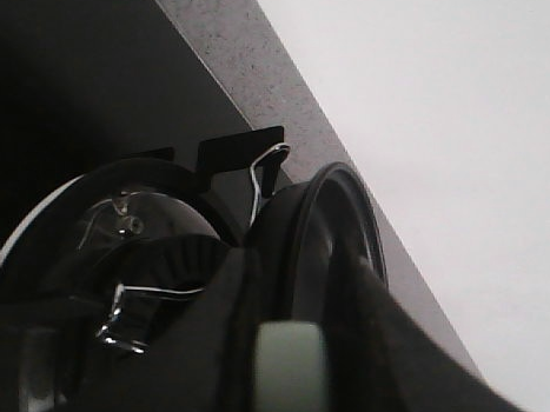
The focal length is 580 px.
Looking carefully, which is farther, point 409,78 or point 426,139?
point 426,139

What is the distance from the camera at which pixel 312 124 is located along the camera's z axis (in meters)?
0.473

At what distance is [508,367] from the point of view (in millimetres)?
920

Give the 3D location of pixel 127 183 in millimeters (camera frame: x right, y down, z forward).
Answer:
(-64, -10, 256)

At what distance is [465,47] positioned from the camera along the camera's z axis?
40.8cm

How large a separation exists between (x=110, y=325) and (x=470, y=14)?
325mm

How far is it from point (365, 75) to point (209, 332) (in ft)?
1.295

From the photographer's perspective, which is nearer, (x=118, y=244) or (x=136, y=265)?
(x=136, y=265)

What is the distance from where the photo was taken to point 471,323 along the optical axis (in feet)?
2.671

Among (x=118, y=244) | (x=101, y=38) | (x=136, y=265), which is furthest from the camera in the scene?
(x=101, y=38)

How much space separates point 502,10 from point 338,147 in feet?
0.619

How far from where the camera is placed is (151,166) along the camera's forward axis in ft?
0.874

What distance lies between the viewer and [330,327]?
10.3 cm

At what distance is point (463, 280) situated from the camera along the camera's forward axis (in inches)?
28.04

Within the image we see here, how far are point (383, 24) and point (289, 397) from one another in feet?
1.185

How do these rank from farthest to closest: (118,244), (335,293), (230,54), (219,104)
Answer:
(230,54) > (219,104) > (118,244) > (335,293)

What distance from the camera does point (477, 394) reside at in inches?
2.83

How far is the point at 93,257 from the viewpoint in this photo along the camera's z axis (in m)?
0.234

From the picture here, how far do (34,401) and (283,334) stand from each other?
0.140 meters

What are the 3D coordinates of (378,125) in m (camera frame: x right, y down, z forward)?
(0.091, -0.071, 0.501)

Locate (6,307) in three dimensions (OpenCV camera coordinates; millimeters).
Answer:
(-74, 28, 168)

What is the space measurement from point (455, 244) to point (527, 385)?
0.462 m
